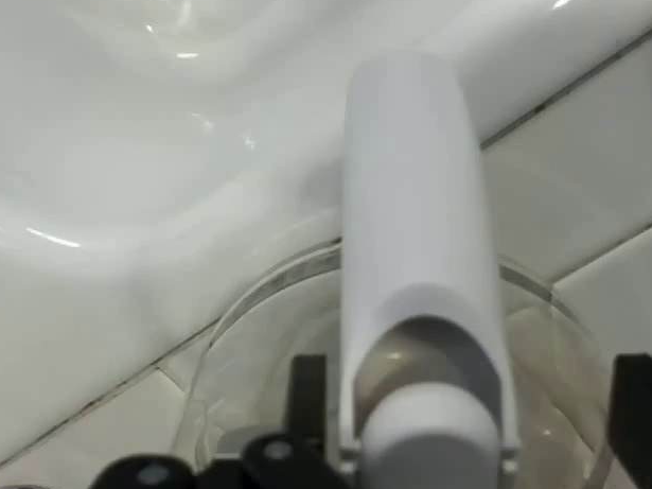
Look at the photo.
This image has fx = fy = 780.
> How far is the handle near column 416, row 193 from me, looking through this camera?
164 mm.
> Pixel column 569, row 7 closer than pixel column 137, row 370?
Yes.
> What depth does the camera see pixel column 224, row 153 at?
280 mm.
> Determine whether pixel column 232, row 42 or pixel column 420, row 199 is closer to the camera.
Pixel column 420, row 199.
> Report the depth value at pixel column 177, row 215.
272 mm.
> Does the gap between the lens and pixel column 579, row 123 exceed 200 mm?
Yes.
